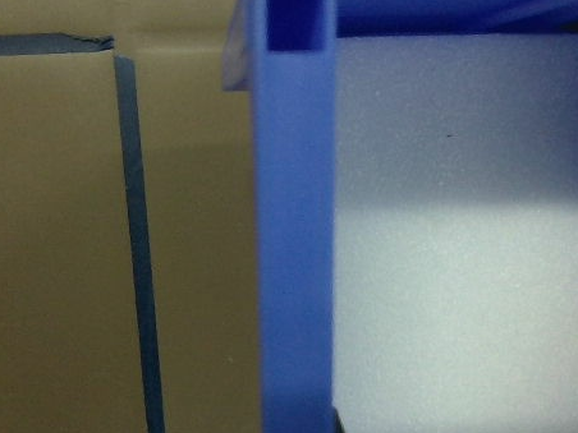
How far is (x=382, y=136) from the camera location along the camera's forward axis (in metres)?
0.262

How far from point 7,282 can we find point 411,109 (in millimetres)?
226

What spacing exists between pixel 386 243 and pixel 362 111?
6.0 cm

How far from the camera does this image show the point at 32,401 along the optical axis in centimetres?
32.4

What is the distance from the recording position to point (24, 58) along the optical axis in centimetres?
29.0

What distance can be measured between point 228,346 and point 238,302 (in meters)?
0.026

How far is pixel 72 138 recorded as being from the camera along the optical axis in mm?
295

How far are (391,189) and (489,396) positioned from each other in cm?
11.6

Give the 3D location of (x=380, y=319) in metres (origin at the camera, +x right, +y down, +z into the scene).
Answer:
(0.043, 0.049, 0.279)

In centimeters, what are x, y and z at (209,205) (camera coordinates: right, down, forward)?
(-4.1, -0.6, 30.1)

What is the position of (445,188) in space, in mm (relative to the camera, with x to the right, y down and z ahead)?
(70, -13, 269)

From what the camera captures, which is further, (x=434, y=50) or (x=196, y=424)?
(x=196, y=424)

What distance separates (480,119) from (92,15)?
188 millimetres

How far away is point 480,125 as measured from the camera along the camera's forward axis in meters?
0.265

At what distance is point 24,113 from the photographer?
294 millimetres

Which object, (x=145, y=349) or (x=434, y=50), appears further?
(x=145, y=349)

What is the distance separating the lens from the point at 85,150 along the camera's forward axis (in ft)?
0.971

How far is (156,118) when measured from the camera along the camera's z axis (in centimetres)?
29.4

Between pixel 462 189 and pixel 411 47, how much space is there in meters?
0.067

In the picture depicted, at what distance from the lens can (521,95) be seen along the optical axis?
26.4 centimetres
